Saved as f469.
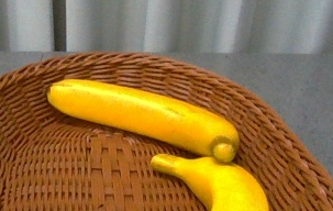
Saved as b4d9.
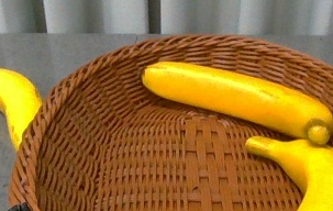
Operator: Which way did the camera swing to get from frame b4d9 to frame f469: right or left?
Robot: Right.
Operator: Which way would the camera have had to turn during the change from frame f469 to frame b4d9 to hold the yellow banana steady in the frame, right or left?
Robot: Right.
